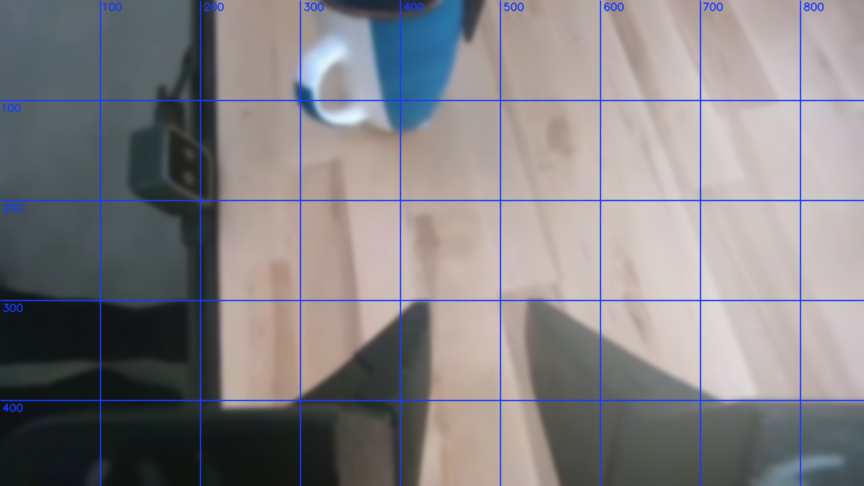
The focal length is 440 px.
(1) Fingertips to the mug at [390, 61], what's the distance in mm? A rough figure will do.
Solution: 180
